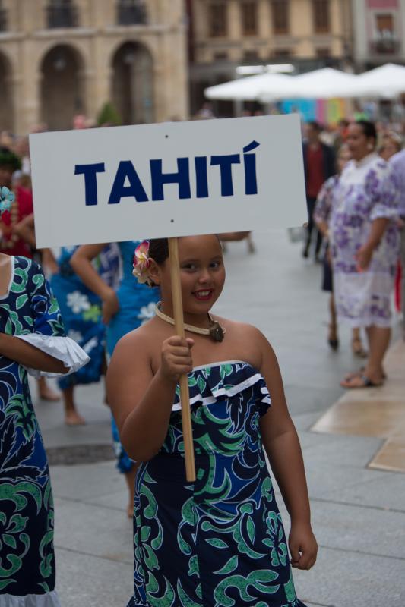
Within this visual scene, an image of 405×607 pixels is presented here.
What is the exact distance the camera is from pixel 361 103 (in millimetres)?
53281

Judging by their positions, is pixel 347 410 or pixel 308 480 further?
pixel 347 410

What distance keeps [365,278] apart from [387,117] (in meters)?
43.9

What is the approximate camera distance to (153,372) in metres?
3.15

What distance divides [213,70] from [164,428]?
6547 cm

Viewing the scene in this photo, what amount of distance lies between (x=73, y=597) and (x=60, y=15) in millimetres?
58139

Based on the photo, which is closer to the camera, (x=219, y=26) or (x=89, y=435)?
(x=89, y=435)

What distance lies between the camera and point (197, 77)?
67250mm

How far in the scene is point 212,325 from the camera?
3.23 m

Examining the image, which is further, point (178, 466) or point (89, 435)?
point (89, 435)

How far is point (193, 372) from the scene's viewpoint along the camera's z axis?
3109 mm

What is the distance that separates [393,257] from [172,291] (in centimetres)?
561

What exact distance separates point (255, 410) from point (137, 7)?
59046 millimetres

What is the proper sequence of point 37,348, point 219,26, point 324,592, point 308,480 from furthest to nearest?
point 219,26
point 308,480
point 324,592
point 37,348

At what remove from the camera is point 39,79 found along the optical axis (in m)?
60.0

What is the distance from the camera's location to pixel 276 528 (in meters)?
3.15

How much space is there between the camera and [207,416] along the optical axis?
10.1 feet

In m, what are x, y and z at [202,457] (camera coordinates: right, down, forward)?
(0.00, 0.40, 3.10)

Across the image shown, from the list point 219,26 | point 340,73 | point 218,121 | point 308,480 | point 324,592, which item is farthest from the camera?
point 219,26

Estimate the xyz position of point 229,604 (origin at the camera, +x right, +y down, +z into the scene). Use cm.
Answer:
(7, 77, 307)

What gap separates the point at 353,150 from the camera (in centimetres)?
835

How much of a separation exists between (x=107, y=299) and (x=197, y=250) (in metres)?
2.88

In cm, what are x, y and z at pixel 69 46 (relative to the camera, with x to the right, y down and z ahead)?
(-674, -1303, 6081)
